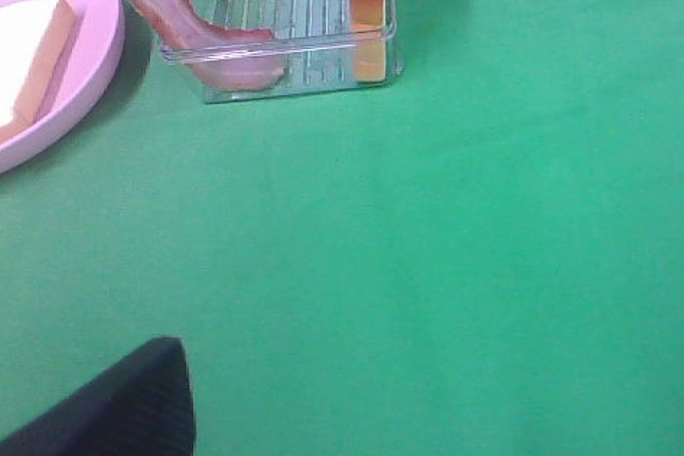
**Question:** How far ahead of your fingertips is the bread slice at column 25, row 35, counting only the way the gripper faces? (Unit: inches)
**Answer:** Around 14 inches

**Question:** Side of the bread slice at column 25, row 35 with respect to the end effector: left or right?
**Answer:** Left

